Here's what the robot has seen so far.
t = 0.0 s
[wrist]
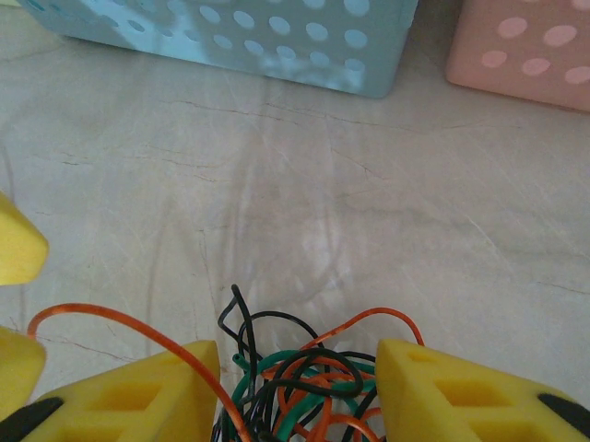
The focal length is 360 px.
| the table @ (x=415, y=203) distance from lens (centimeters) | 15 |
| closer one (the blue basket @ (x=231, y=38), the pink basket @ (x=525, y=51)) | pink basket |
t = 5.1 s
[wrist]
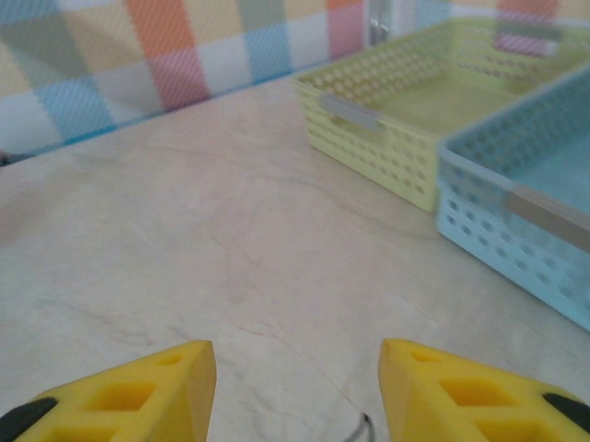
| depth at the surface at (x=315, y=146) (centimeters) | 44 |
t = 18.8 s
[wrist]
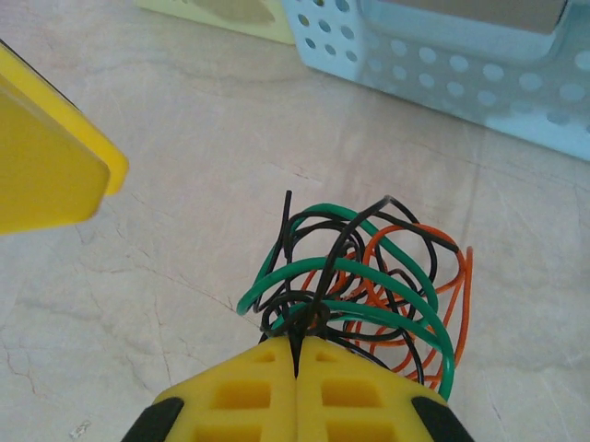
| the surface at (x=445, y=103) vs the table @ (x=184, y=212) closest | surface at (x=445, y=103) |
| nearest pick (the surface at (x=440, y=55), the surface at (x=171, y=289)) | surface at (x=440, y=55) |
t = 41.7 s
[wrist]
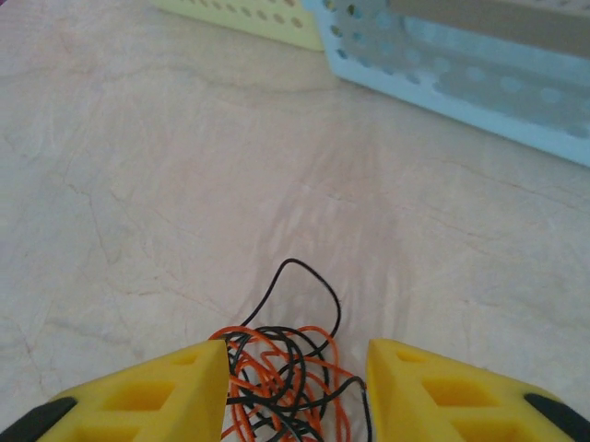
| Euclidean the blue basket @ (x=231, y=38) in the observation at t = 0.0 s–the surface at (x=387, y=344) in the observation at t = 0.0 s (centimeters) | 13 |
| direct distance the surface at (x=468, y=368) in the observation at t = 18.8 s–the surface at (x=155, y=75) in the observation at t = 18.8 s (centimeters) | 28 |
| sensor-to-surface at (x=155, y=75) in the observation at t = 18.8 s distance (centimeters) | 28 |
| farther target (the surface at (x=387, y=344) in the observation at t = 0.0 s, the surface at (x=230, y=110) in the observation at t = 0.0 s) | surface at (x=230, y=110) in the observation at t = 0.0 s |
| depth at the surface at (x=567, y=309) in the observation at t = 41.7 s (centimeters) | 14 |
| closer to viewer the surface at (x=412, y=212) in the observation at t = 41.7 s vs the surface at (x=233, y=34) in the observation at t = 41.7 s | surface at (x=412, y=212) in the observation at t = 41.7 s |
